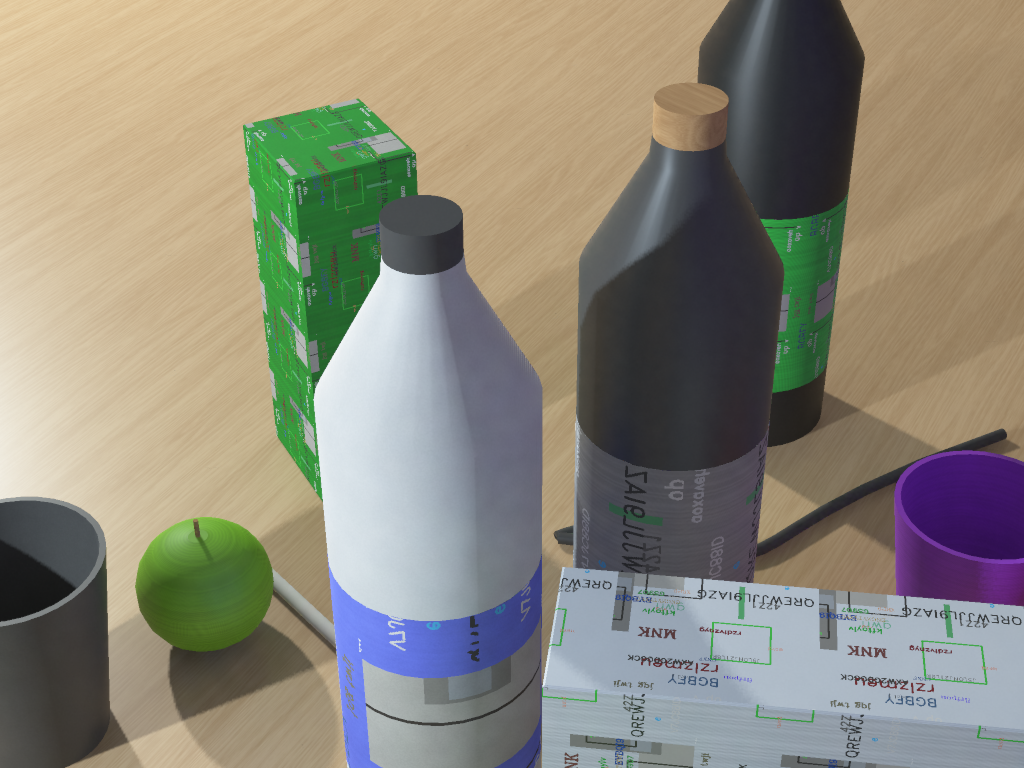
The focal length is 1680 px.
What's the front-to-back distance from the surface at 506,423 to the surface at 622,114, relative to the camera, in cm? 74.3 cm.
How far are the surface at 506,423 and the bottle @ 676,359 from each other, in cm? 10.7 cm.
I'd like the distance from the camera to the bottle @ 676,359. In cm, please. 69.9 cm.
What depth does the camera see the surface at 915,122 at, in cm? 134.9 cm.
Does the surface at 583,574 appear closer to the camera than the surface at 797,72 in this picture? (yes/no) Yes.
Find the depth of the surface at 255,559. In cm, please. 84.3 cm.
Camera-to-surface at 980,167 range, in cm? 128.6 cm.
